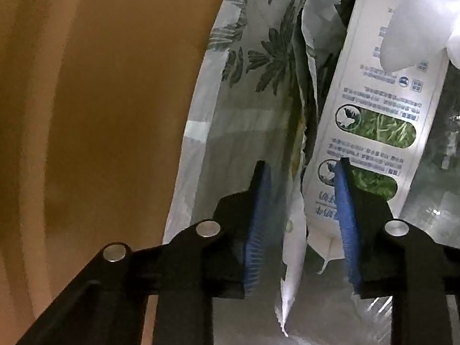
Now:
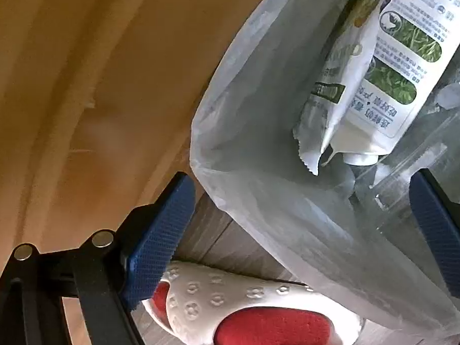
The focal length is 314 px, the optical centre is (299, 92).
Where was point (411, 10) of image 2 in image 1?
[368, 95]
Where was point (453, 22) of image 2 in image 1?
[422, 92]
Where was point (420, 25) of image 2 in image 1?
[382, 109]
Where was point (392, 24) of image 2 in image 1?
[350, 119]
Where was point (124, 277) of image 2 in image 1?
on the gripper
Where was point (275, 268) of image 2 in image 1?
hidden
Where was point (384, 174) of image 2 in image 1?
hidden
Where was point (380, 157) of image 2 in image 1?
hidden
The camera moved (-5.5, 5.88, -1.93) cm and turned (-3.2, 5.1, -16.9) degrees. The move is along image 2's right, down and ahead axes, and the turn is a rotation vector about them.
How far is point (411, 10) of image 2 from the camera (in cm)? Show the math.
Match in image 1: (368, 95)
Lens distortion: too large to triangulate
Depth by eye ≈ 20.5 cm
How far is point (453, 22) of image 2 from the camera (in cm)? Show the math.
Match in image 1: (422, 92)
Lens distortion: too large to triangulate
Depth by eye ≈ 20.1 cm
